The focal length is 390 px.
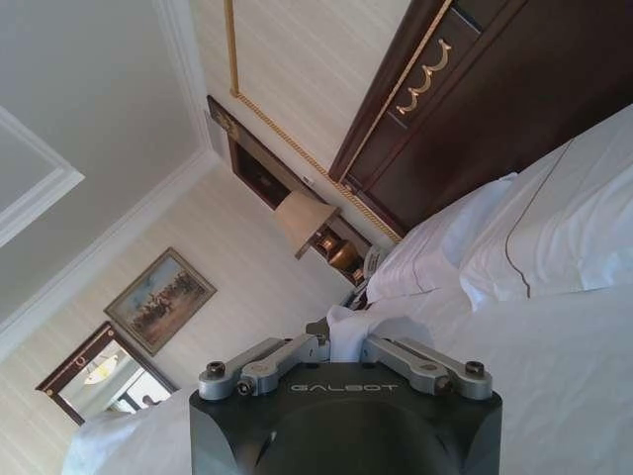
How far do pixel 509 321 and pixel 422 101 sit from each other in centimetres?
79.0

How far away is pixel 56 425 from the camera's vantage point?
126.59 inches

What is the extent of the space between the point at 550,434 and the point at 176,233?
3601 mm

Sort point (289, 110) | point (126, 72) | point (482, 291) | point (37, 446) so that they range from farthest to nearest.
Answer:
point (37, 446) → point (126, 72) → point (289, 110) → point (482, 291)

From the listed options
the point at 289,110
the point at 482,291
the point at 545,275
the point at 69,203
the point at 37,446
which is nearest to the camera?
the point at 545,275

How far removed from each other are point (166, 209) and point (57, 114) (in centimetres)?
163.2

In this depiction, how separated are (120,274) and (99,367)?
0.82 meters

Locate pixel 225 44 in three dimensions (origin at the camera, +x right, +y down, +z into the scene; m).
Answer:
(-0.456, -1.011, 1.997)

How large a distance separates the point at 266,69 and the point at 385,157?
0.77 meters

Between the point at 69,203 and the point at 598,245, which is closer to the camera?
the point at 598,245

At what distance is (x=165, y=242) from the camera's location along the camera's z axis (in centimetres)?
364.9

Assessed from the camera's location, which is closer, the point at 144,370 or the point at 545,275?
the point at 545,275

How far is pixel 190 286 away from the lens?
3597mm

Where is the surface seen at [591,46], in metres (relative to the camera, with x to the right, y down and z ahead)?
(0.576, -0.399, 0.796)

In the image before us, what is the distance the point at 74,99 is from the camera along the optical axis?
215.4cm

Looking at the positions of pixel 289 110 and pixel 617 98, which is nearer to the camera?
pixel 617 98

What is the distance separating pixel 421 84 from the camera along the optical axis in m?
1.19

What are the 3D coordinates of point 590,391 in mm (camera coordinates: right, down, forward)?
(335, 184, 463)

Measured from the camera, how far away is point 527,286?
2.302 feet

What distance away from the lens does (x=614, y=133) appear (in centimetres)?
69.8

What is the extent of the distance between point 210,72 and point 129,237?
74.57 inches

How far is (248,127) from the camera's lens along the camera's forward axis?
267.7 centimetres

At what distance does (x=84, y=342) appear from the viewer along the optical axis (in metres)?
3.30
